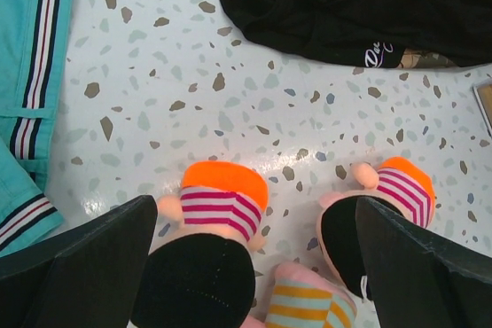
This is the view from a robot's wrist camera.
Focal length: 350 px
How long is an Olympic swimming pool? 50 metres
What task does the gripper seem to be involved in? Picking up or sorting soft toys and clothes
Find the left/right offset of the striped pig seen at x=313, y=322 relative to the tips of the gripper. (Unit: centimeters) right 4.4 cm
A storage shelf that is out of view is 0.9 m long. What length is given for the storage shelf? The storage shelf is given as 0.9 m long.
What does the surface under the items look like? Pale, speckled terrazzo-style surface
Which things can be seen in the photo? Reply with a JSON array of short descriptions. ["teal garment with striped trim", "black fabric item with white lettering", "plush toys with striped clothing", "dark gripper fingers", "speckled surface"]
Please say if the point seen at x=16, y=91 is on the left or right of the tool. left
